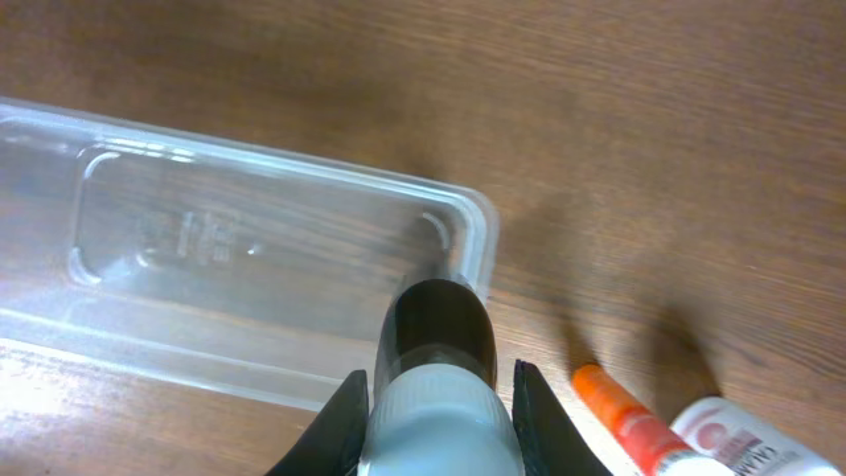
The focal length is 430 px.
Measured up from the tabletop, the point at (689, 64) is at 0.0cm.
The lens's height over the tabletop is 32.6cm.
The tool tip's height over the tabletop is 23.3cm.
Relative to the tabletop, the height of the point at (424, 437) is 25.7cm.
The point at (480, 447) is 25.8cm above the tabletop.
